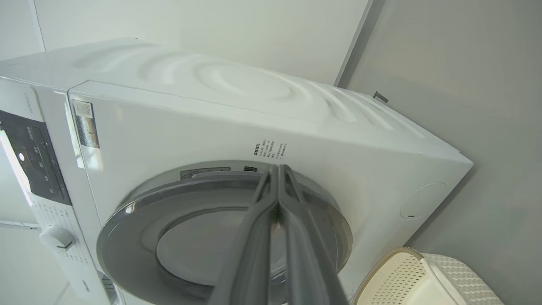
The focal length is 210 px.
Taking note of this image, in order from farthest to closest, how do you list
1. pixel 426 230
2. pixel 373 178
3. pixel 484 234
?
pixel 426 230
pixel 484 234
pixel 373 178

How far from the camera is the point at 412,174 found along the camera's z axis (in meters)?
0.311

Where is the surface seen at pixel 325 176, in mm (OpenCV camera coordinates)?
(82, 37, 301)

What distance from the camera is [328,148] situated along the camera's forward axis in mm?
276

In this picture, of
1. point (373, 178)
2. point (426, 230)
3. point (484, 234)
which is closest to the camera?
point (373, 178)

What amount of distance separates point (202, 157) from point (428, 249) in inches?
20.93

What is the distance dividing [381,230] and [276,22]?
2.204 feet

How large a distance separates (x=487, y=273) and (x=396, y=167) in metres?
0.291

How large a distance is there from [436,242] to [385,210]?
211mm

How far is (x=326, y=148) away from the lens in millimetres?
274

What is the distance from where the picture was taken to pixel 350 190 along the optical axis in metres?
0.324

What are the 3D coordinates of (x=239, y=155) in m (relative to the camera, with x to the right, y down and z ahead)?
(-0.039, 0.005, 0.267)

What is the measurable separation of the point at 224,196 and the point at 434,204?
36.4 centimetres

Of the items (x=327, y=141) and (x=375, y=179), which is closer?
(x=327, y=141)

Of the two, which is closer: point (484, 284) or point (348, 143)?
point (348, 143)

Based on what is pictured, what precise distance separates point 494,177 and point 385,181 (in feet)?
0.754

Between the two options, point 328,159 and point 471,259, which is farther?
point 471,259

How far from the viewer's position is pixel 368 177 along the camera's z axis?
0.312 meters

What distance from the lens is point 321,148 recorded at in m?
0.274

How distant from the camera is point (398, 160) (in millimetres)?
297

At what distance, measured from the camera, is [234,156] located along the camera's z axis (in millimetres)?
267

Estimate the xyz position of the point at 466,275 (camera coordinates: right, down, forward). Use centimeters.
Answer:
(33.6, 21.0, 33.4)

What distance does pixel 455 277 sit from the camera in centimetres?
31.8
